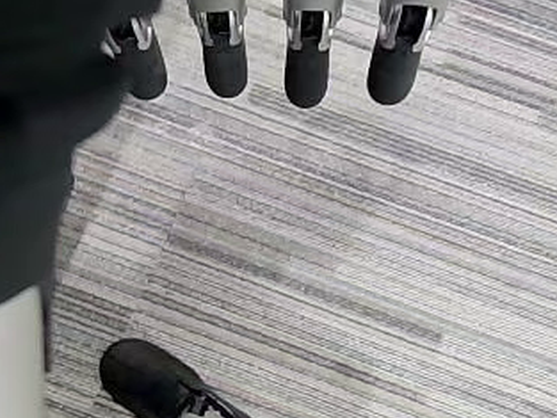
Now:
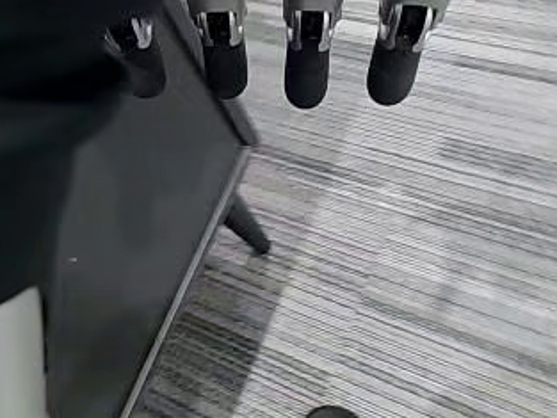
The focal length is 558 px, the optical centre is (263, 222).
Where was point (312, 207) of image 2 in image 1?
[121, 142]
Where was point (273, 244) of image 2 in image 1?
[77, 180]
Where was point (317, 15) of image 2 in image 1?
on the gripper
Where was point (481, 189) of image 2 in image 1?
[283, 136]
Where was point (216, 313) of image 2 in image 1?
hidden
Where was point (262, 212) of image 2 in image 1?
hidden
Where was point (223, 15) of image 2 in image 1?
on the gripper
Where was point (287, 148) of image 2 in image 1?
hidden
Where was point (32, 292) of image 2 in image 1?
on the gripper
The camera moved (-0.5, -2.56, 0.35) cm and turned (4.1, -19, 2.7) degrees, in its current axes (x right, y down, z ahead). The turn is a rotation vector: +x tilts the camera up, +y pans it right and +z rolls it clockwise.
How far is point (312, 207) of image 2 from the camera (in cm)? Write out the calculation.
Same point in image 1: (121, 142)
Lens distortion: small
With the camera's turn undone = (121, 142) rotated by (-4.1, 19, -2.7) degrees = (307, 187)
Shift in y = 187 - 207 = -20 px
Pixels from centre = 187 - 222 = -35 px
Depth = (focal length * move down - pixels from centre * move ahead) / shift = (558 * (-2.56) - (-35) * 0.35) / (-20) = (-1428.48 - (-12.25)) / (-20) = -1416.23 / (-20) = 70.8 cm
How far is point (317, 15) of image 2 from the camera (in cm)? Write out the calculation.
Same point in image 1: it moves with the camera, so can't triangulate
Estimated depth ≈ 15.0 cm
